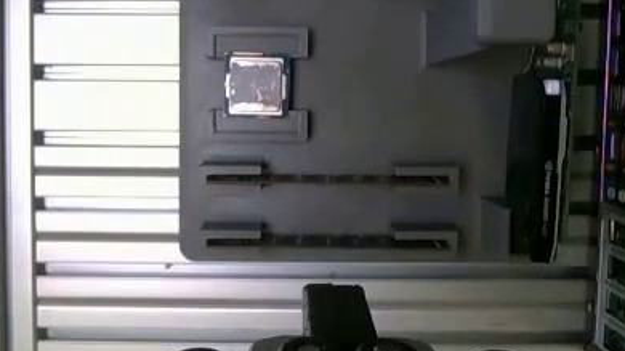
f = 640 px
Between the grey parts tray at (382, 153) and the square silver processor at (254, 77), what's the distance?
Best guess: 8.6 cm.
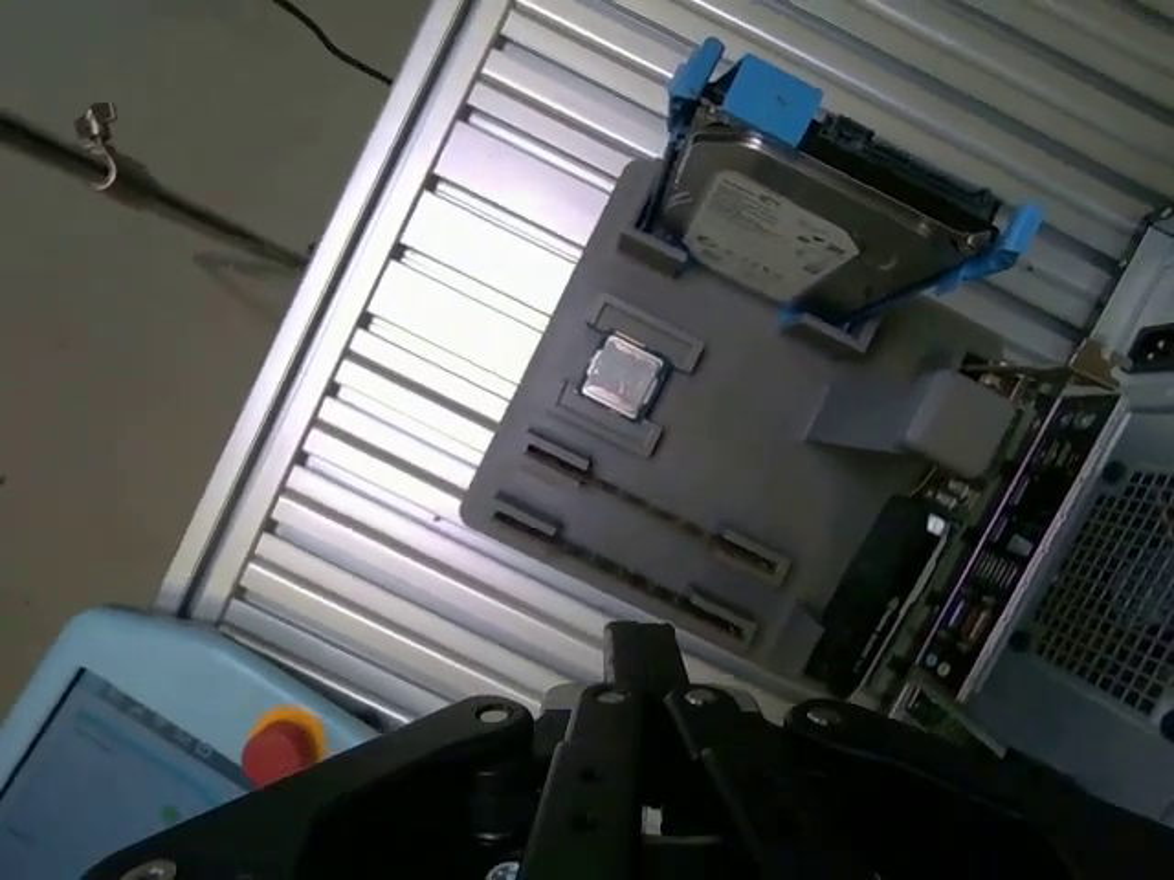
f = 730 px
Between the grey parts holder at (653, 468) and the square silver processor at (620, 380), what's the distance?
Best guess: 4.9 cm.
